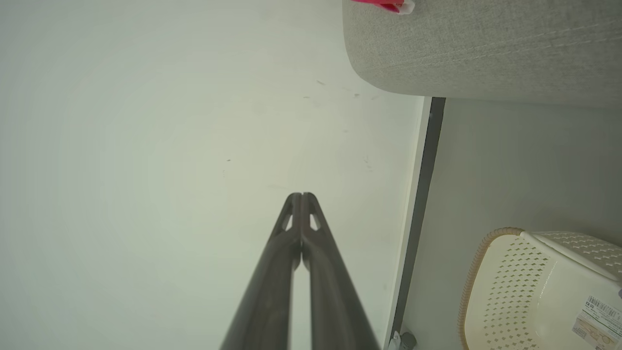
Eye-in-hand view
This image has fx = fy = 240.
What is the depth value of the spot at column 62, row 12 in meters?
Around 0.389 m

